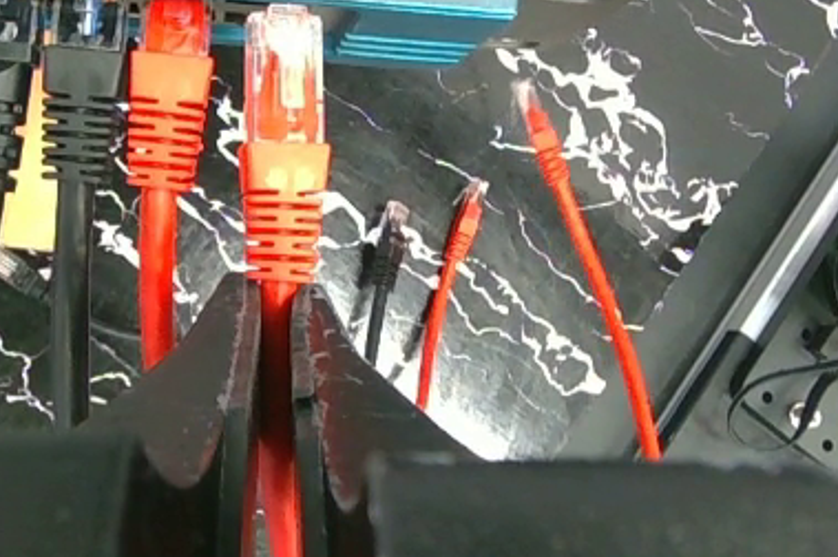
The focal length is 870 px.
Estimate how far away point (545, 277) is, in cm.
44.6
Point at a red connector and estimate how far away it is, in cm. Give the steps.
Location: (171, 67)
Edges: (129, 180), (193, 182)
Size in pixels = √((193 − 129)² + (182 − 180)²) = 64 px
Physical size ≈ 1.1 cm
Depth = focal length × physical size / size in pixels = 870 × 1.1 / 64 = 15.0 cm
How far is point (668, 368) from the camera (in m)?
0.453
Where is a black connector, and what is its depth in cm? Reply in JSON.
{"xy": [82, 51], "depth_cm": 14.0}
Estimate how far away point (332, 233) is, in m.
0.437
